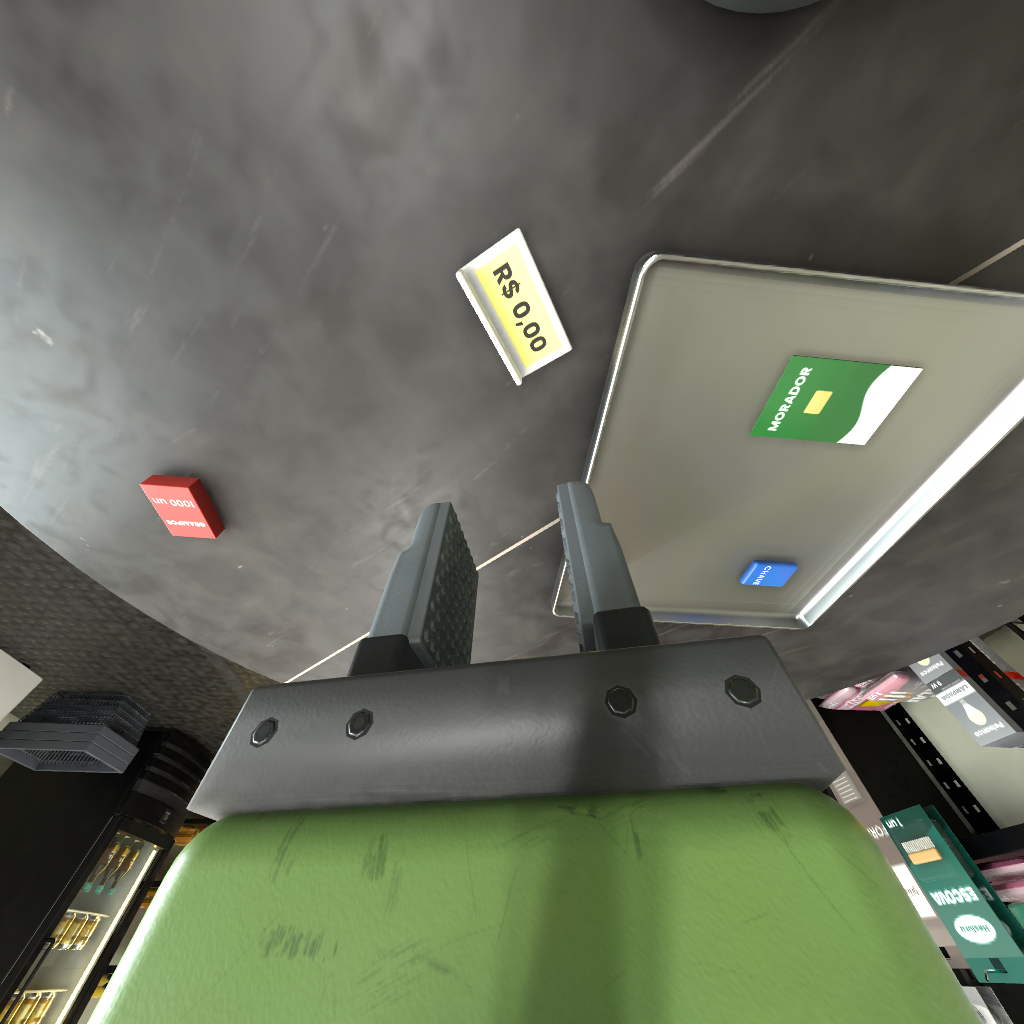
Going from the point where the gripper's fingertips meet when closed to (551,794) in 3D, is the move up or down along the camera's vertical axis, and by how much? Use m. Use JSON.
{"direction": "down", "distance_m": 0.032}

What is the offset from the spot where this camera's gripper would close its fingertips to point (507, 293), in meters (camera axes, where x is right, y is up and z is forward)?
(-0.003, 0.133, 0.080)

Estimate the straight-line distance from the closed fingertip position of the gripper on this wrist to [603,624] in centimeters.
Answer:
6.2

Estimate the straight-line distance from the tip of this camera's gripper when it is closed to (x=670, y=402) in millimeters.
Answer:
173

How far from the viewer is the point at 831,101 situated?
16.6 cm

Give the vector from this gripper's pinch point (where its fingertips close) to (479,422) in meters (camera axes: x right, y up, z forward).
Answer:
(-0.024, 0.072, 0.133)

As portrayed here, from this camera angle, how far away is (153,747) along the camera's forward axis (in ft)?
7.475

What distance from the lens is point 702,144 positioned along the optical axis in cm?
17.5

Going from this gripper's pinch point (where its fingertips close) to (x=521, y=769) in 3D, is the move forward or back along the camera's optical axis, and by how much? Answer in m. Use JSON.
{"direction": "back", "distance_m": 0.079}

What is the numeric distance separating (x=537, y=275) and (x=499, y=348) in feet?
0.142

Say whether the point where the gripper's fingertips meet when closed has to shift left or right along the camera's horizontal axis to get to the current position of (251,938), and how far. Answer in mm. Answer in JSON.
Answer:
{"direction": "left", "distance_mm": 31}

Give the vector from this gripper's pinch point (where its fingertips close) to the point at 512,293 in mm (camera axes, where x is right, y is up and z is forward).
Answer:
(0, 134, 80)

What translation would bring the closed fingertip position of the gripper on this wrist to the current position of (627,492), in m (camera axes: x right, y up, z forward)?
(0.090, 0.023, 0.158)

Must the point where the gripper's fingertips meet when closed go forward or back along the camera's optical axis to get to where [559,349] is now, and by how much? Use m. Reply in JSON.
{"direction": "forward", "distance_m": 0.099}

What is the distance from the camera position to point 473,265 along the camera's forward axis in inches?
7.98

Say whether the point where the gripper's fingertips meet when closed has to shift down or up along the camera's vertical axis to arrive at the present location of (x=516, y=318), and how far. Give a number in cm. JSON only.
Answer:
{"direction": "up", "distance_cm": 12.3}

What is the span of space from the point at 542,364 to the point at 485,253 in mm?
68

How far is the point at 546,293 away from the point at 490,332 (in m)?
0.039

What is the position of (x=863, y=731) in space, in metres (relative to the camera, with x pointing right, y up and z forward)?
(1.027, -0.641, 1.072)

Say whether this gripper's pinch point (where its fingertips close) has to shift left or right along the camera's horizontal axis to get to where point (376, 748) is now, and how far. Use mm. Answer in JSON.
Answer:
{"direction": "left", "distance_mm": 22}
